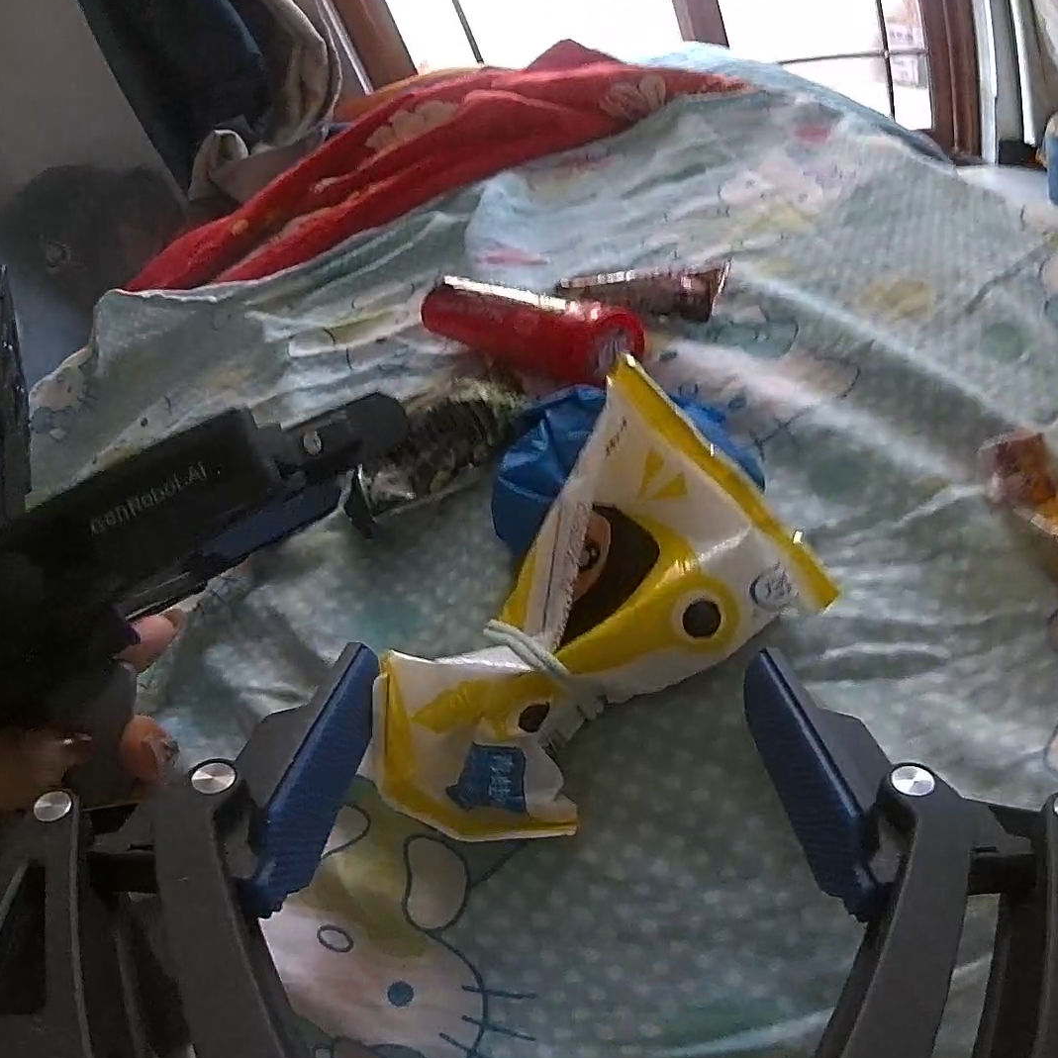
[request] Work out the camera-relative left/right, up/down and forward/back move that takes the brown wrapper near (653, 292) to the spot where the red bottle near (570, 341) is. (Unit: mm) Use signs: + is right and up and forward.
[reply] (-33, -29, -28)
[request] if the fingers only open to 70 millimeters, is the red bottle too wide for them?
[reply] No
